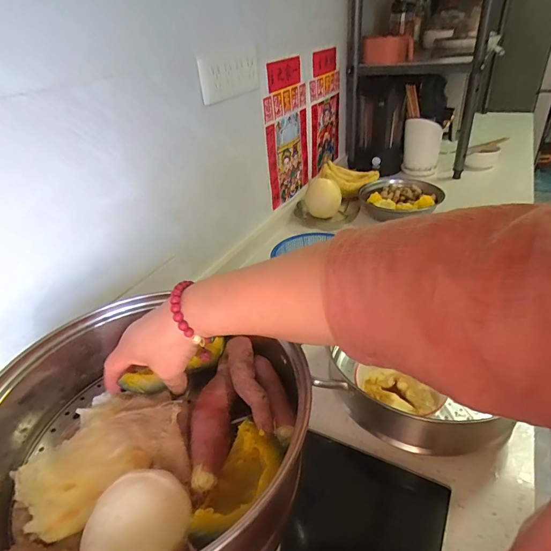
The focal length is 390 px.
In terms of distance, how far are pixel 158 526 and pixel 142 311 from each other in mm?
219

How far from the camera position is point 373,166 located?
1286 mm

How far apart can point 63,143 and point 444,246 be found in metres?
0.470

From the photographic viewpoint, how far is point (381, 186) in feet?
3.613

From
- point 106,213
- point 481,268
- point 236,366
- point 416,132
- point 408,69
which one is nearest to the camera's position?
point 481,268

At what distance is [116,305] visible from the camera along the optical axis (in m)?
0.413

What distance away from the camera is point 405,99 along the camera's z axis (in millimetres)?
1140

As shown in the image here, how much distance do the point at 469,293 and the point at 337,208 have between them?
0.874m

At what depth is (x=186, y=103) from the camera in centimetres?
65.9

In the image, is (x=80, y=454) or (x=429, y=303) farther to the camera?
(x=80, y=454)

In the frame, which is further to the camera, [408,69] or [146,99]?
[408,69]

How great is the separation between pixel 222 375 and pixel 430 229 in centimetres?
24.2

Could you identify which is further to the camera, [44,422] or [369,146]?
[369,146]

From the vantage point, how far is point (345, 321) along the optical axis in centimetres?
25.0

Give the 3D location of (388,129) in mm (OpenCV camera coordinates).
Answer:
(363, -468, 1237)

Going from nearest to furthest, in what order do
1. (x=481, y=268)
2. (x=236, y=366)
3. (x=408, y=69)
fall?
(x=481, y=268) → (x=236, y=366) → (x=408, y=69)

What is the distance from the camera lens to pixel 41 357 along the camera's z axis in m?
0.367

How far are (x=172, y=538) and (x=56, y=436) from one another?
0.180 metres

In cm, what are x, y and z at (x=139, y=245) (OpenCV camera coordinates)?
(-22.5, -4.9, 63.6)

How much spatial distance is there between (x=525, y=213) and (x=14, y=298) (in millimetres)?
535

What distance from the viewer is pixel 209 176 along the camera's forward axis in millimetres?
775

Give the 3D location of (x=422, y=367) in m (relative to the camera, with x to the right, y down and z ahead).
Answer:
(0.091, 0.057, 0.238)

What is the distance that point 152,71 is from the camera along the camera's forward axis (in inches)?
23.14
